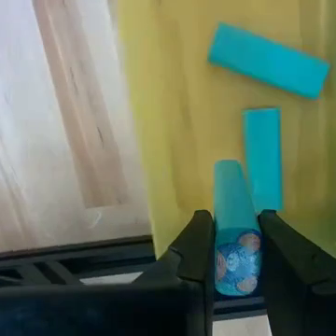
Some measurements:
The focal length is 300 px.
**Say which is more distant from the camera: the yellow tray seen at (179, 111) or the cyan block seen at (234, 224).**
the yellow tray

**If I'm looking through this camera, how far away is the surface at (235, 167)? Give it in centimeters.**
about 14.4 cm

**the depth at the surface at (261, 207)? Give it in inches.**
about 8.4 in

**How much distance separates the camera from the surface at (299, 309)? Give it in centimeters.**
about 5.9 cm

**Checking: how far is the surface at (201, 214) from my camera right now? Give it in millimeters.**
about 102 mm

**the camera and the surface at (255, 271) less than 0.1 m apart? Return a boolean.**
true

